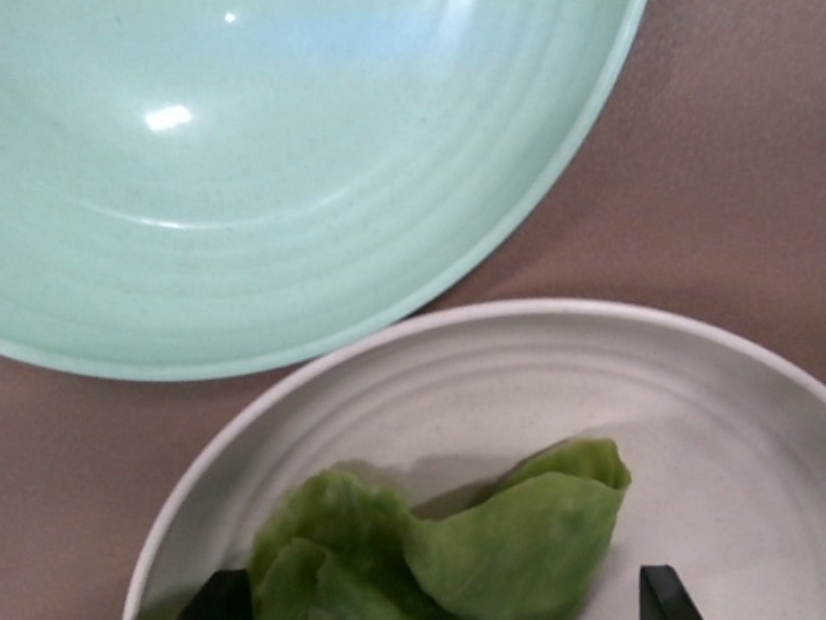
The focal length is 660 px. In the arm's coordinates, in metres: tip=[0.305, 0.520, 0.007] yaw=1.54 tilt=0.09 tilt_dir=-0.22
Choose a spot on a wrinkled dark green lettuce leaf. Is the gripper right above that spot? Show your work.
Wrinkled dark green lettuce leaf: at (455, 610)
Going straight down, the gripper lands at: (447, 576)
Gap right in the picture ~ 0.003 m
Gap up in the picture ~ 0.003 m
Picture right, in the arm's axes = (cos(yaw), sin(yaw)) = (cos(1.54), sin(1.54)) = (0.031, 1.000)
Picture up, in the arm's axes = (-sin(yaw), cos(yaw)) = (-1.000, 0.031)
Move = gap right * picture right + gap up * picture up = 0.003 * (0.031, 1.000) + 0.003 * (-1.000, 0.031) = (-0.003, 0.003) m
Goal = tip + move = (0.305, 0.520) + (-0.003, 0.003) = (0.302, 0.523) m
Length of the move = sqrt((-0.003)**2 + 0.003**2) = 0.004 m
Lined up (within 0.02 m)? 0.004 < 0.02, so yes
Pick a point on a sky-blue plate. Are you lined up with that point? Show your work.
Sky-blue plate: at (232, 145)
Going straight down, the gripper lands at: (447, 576)
Gap right in the picture ~ -0.045 m
Gap up in the picture ~ 0.104 m
Picture right, in the arm's axes = (cos(yaw), sin(yaw)) = (cos(1.54), sin(1.54)) = (0.031, 1.000)
Picture up, in the arm's axes = (-sin(yaw), cos(yaw)) = (-1.000, 0.031)
Move = gap right * picture right + gap up * picture up = -0.045 * (0.031, 1.000) + 0.104 * (-1.000, 0.031) = (-0.105, -0.042) m
Goal = tip + move = (0.305, 0.520) + (-0.105, -0.042) = (0.200, 0.478) m
Length of the move = sqrt((-0.105)**2 + (-0.042)**2) = 0.113 m
Lined up (within 0.02 m)? 0.113 >= 0.02, so no
